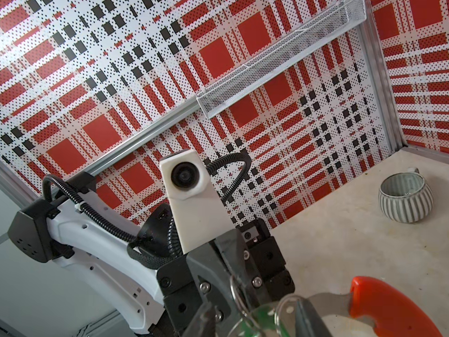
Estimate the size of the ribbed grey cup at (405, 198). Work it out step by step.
Real span: about 10.7 cm
Edge pixels: (396, 174), (414, 221)
Span in pixels = sqrt((414 - 396)^2 + (221 - 174)^2) = 50 px
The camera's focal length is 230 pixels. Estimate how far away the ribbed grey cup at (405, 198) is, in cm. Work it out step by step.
Distance = focal length * real span / span in pixels = 230 * 10.7 / 50 = 49.2 cm
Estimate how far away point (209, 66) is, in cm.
61.6
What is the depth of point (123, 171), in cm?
66.9
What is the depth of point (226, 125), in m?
0.679
